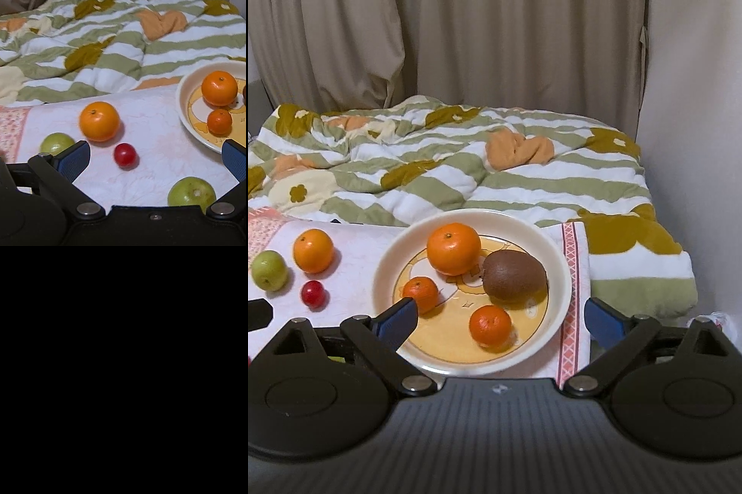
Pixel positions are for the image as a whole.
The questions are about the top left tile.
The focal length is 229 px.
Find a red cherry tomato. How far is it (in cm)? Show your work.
Position in the image: (125, 155)
Opposite edges: (124, 143), (124, 167)
Size in pixels = 167 - 143 = 24 px
Physical size ~ 3.1 cm
Distance = focal length * physical size / size in pixels = 229 * 3.1 / 24 = 29.6 cm
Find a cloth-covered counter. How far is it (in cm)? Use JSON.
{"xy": [156, 110], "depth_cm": 35.9}
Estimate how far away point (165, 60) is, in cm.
78.4
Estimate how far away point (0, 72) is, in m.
0.68
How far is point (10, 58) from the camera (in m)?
0.80
